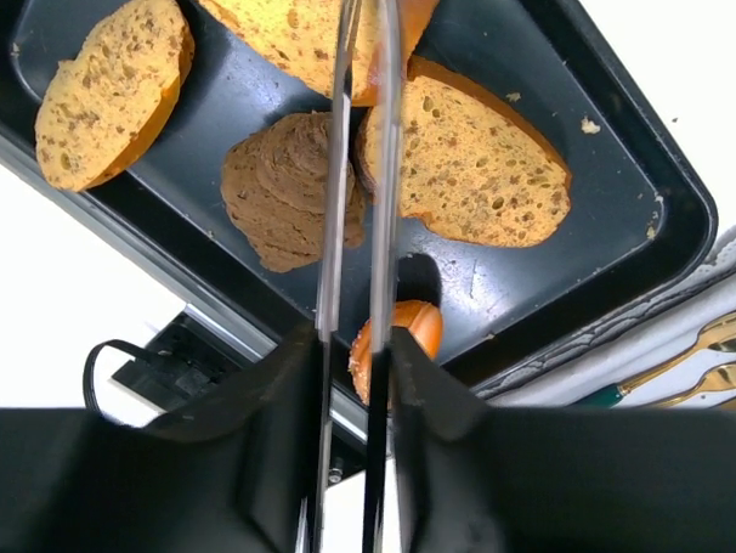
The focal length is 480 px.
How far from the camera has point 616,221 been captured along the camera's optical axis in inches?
10.11

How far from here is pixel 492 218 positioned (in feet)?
0.79

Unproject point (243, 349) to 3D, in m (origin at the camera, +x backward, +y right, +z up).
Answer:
(-0.346, -0.090, -0.053)

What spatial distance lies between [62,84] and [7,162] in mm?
80

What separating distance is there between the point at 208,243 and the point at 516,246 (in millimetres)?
183

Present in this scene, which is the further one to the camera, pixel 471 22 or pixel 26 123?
pixel 26 123

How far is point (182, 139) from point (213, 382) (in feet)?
0.61

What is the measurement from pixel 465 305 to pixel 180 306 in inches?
7.53

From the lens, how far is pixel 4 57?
0.25m

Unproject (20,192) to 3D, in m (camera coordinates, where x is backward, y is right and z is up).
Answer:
(-0.291, -0.213, 0.051)

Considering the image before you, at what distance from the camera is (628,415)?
0.110ft

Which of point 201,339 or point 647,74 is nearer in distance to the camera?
point 647,74

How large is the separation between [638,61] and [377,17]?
12.2cm

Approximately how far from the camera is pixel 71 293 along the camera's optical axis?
334 mm

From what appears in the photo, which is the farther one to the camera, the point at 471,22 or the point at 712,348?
the point at 712,348

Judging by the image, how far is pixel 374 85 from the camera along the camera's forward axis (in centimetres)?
19.7

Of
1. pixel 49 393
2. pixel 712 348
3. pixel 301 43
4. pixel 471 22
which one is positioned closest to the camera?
pixel 301 43

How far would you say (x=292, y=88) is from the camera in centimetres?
24.0

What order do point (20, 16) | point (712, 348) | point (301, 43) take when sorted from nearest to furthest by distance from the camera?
point (301, 43) → point (20, 16) → point (712, 348)

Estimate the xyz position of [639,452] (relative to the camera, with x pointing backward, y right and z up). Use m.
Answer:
(-0.032, 0.018, -0.012)

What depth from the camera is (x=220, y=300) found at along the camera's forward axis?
296 millimetres

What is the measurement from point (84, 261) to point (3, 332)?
12.2cm

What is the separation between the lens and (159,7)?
212 millimetres
